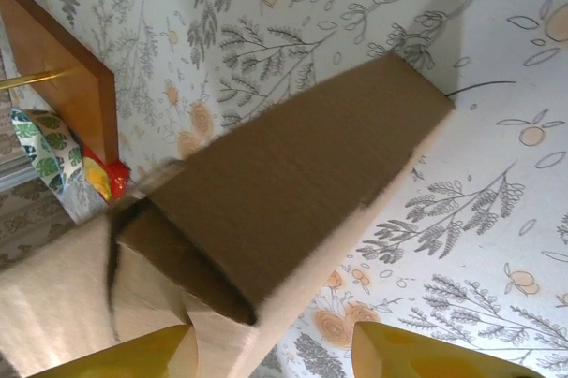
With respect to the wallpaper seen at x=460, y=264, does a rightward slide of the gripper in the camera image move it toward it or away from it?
toward it

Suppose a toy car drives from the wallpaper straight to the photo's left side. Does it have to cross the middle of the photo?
yes

